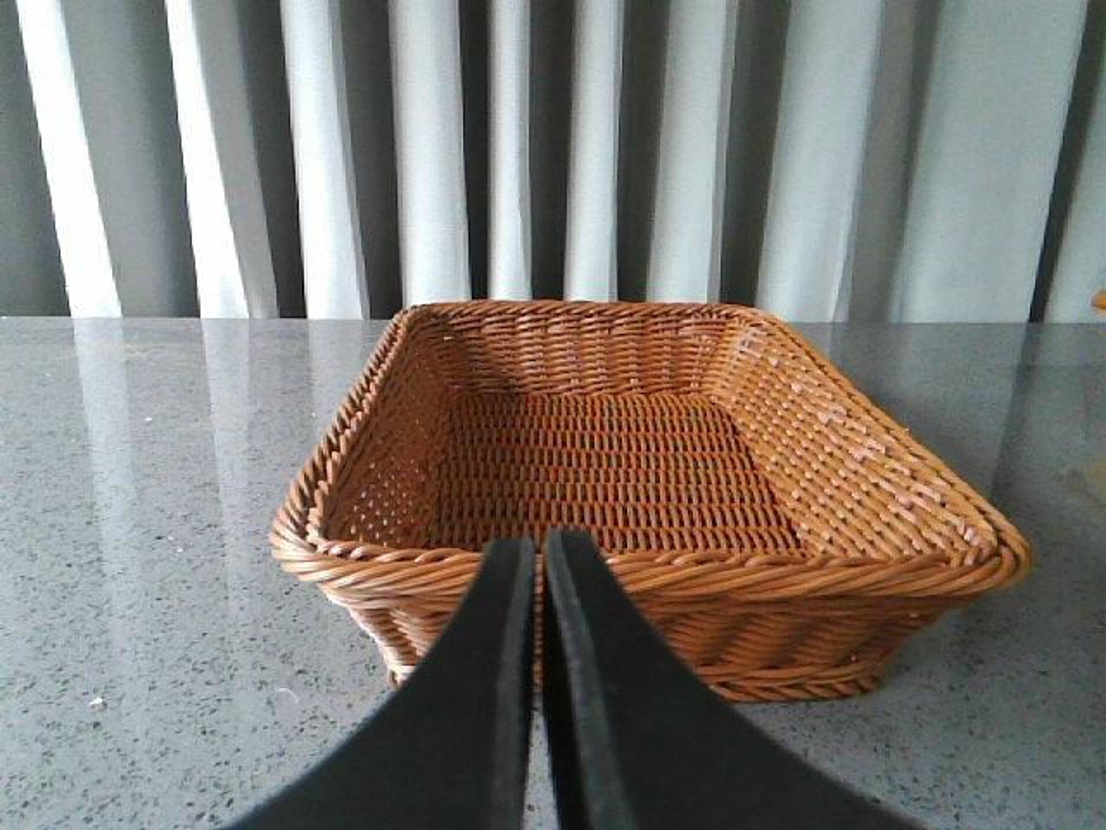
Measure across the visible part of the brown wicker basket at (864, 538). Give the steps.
Actual size: about 24.8 cm
Edges: (293, 480), (1003, 516)
Size in the image = sqrt((1003 - 293)^2 + (516 - 480)^2) = 711 px
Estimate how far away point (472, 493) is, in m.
0.432
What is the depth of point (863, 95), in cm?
70.2
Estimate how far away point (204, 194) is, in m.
0.720
